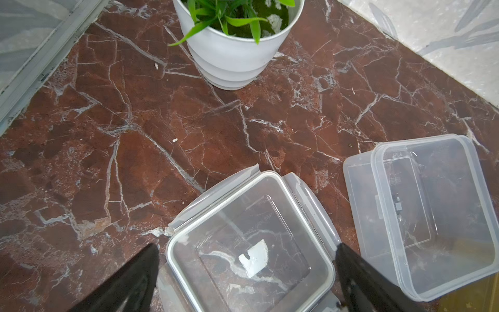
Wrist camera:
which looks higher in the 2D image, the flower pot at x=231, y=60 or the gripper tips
the flower pot at x=231, y=60
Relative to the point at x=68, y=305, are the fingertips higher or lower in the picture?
higher
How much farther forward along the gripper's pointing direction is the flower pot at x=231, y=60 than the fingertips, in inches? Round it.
5 inches
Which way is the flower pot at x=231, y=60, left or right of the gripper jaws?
left
